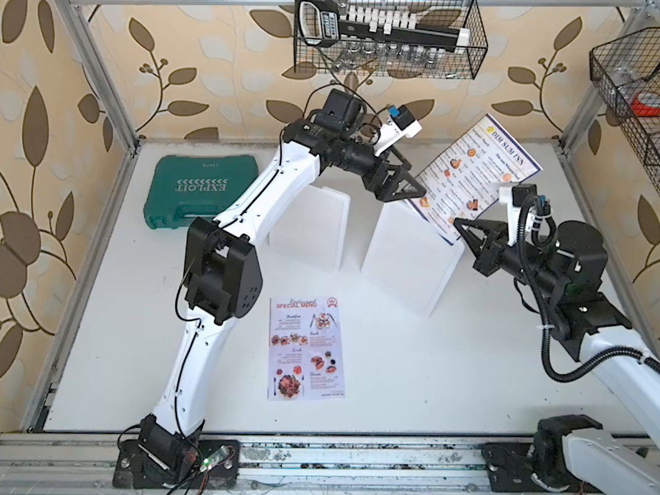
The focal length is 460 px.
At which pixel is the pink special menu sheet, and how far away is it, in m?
(306, 350), 0.881 m
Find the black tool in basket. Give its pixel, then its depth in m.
(323, 16), 0.851 m
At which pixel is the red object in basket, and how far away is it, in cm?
(640, 108), 82.5 cm
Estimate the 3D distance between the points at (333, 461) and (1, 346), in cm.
59.5
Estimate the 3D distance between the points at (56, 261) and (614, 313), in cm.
99.4
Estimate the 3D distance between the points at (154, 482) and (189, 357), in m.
0.272
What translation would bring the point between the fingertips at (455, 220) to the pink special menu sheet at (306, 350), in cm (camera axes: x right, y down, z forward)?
-25.6, 25.6, 10.2
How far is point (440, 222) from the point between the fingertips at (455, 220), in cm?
2.6
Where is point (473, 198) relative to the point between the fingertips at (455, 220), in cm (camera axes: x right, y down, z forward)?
2.4, -3.7, -2.0
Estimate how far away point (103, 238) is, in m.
1.100
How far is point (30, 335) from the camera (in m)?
0.862
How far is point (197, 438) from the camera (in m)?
0.688
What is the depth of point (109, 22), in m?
1.004
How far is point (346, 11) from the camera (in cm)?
83.3
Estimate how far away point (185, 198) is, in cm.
105.6
